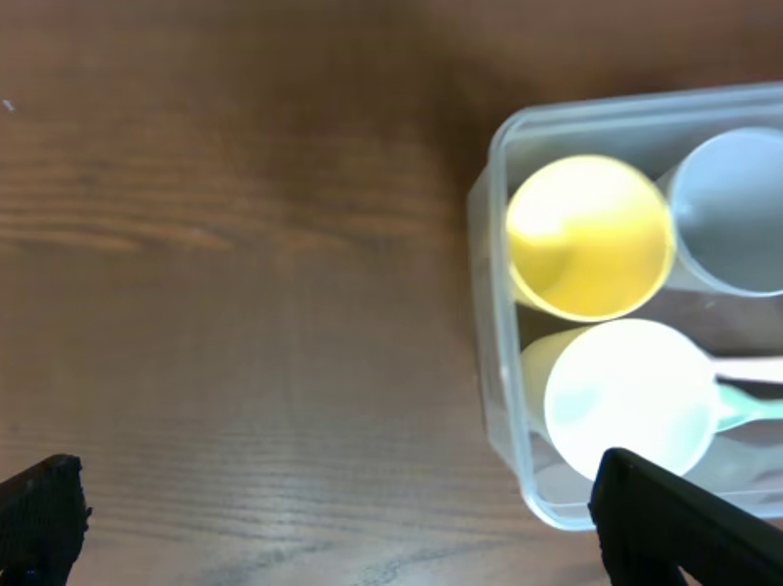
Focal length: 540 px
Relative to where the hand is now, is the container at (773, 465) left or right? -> right
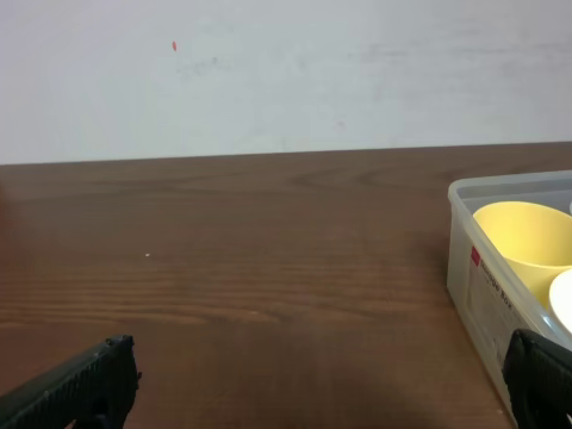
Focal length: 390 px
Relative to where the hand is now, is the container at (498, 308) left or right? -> right
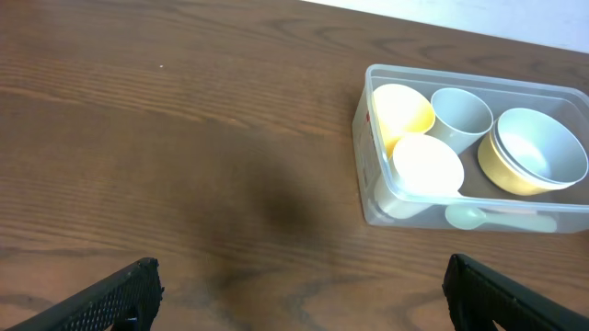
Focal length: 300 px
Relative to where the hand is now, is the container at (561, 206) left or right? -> right
